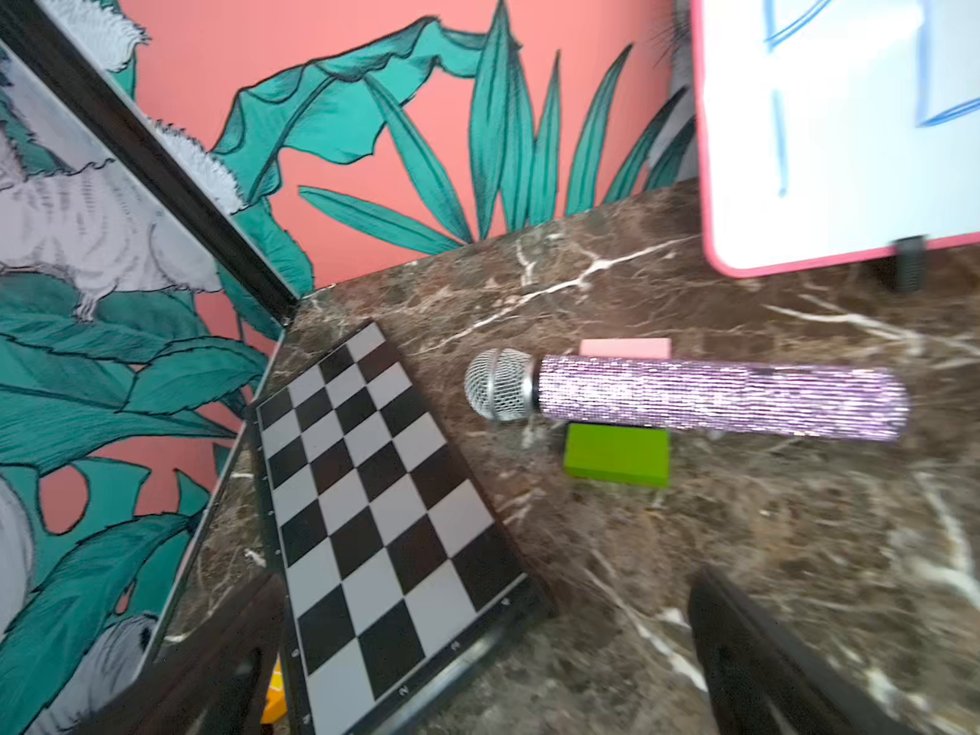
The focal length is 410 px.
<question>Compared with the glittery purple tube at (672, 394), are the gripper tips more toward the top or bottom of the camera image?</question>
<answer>bottom</answer>
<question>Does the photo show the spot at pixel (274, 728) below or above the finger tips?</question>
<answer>below</answer>
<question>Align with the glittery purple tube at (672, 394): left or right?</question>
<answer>right</answer>
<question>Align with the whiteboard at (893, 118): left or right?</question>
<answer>right</answer>
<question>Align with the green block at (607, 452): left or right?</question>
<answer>right</answer>
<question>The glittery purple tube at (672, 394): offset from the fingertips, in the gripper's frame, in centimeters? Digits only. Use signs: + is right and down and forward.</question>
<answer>10.9, 3.8, 14.2</answer>
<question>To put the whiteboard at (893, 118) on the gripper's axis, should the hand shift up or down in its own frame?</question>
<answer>up</answer>
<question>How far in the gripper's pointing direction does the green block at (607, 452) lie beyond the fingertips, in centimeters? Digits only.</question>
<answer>13.8</answer>
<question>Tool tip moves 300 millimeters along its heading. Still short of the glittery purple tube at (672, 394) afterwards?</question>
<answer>nope</answer>
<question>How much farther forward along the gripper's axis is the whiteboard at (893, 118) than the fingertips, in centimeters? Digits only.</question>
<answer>20.8</answer>
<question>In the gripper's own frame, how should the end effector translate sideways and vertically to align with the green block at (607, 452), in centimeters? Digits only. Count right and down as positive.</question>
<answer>7.5, 7.5</answer>
